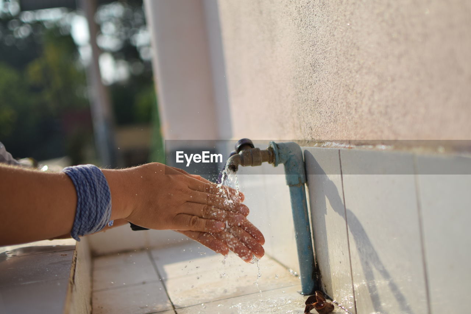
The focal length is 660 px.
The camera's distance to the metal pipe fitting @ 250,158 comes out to 81.3 cm.
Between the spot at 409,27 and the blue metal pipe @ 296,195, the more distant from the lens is the blue metal pipe @ 296,195.
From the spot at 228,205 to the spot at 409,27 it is 31.4 cm.
